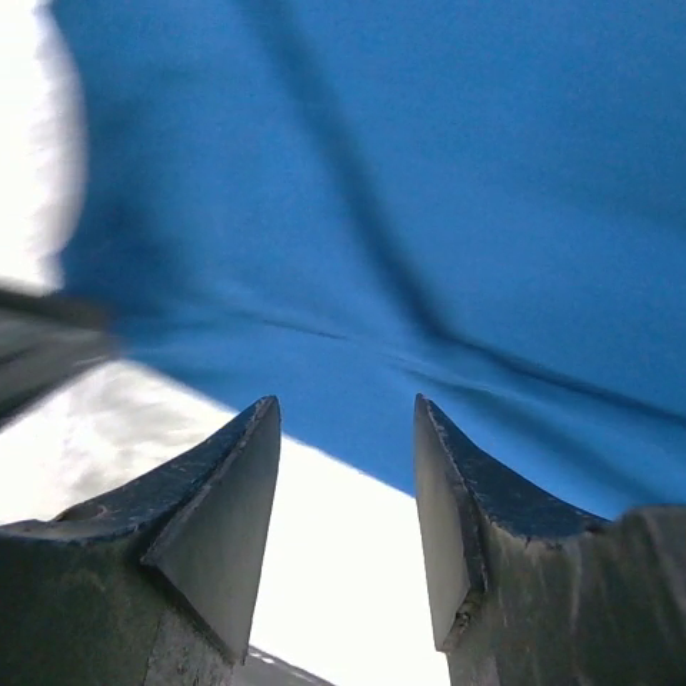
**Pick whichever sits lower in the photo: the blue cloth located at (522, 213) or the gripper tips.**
the gripper tips

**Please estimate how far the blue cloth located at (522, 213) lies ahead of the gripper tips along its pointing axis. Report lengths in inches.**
4in

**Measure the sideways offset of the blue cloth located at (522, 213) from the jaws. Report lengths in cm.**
7cm right

